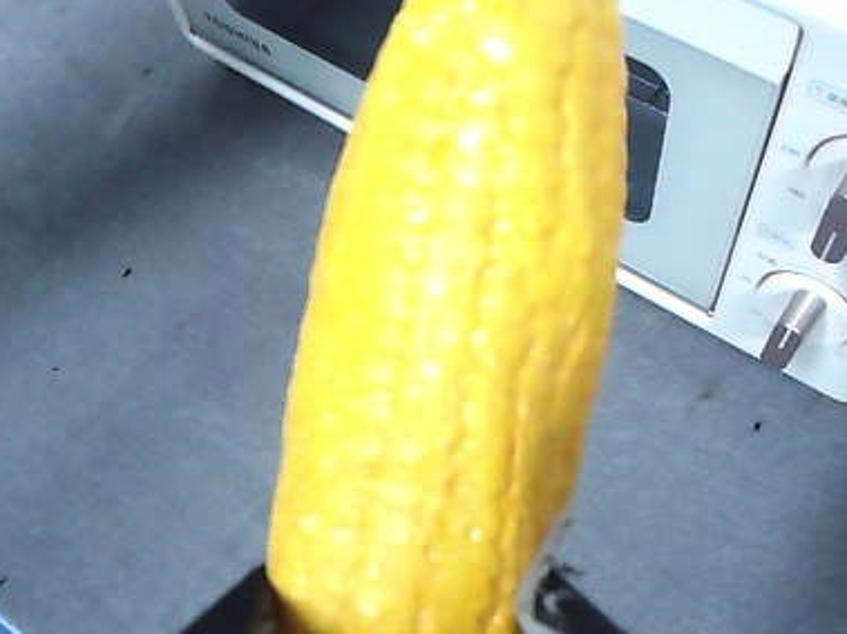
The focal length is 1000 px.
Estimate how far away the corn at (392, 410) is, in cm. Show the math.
Real span ≈ 3.5 cm
Edge pixels: (289, 392), (581, 445)
Span in the image = √((581 − 289)² + (445 − 392)²) = 297 px
Depth = focal length × real span ÷ span in the image = 1000 × 3.5 ÷ 297 = 11.8 cm
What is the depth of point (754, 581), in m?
0.40
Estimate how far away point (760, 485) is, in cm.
41.8
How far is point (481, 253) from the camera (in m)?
0.11
